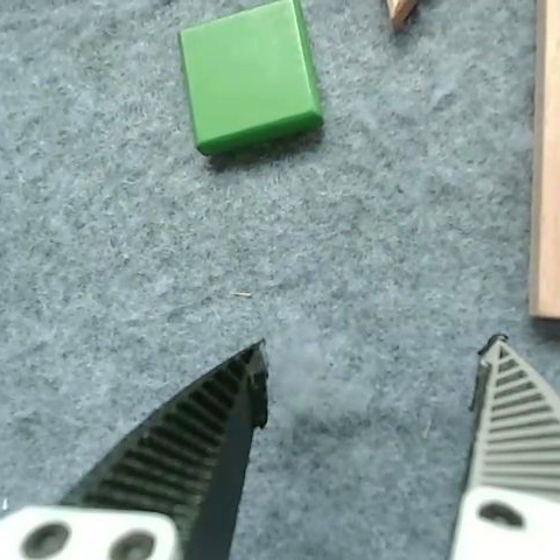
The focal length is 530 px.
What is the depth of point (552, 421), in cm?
9.2
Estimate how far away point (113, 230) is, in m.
0.15
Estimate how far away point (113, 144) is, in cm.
15.7
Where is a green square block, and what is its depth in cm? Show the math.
Position in the image: (250, 76)
Endpoints: (185, 91), (313, 63)
Apparent span = sqrt((313 - 185)^2 + (91 - 63)^2) = 131 px
Physical span ≈ 3.5 cm
Distance = focal length * physical span / apparent span = 530 * 3.5 / 131 = 14.2 cm
